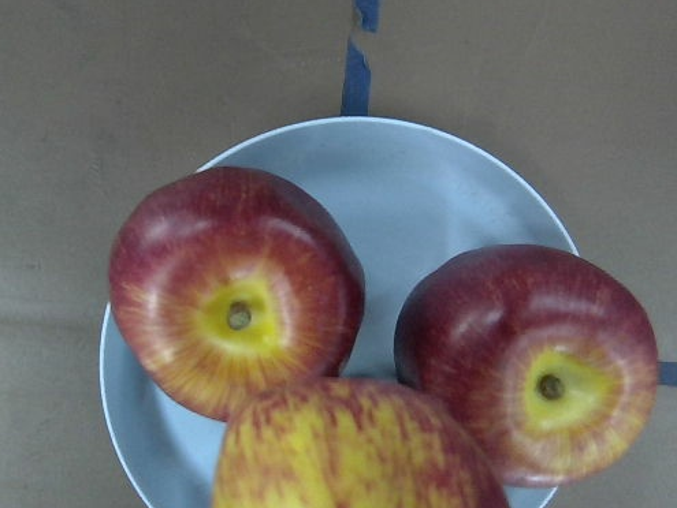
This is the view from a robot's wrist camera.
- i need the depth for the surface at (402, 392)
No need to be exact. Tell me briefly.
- Somewhere near 12cm.
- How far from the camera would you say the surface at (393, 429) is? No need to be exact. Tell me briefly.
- 11cm from the camera.
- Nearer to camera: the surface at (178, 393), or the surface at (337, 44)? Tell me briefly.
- I'd say the surface at (178, 393).
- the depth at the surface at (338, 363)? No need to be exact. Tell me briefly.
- Looks like 18cm.
